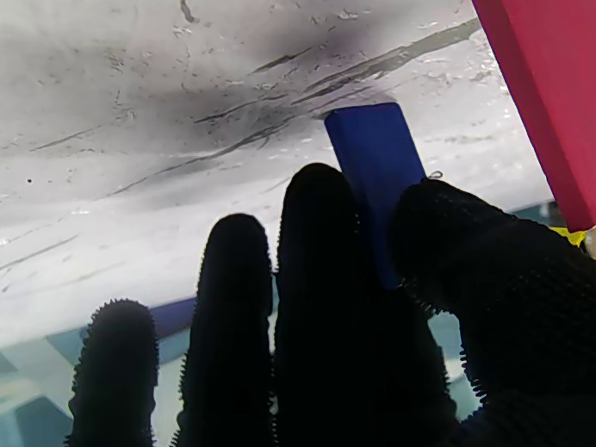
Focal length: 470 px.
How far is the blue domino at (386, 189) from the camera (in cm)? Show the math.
Real span ≈ 1.7 cm
Endpoints: (358, 200), (426, 175)
Span in the image = √((426 − 358)² + (200 − 175)²) = 72 px
Distance = focal length × real span ÷ span in the image = 470 × 1.7 ÷ 72 = 11.1 cm
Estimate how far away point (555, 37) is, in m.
0.070
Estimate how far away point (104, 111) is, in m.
0.073
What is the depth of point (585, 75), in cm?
7.0
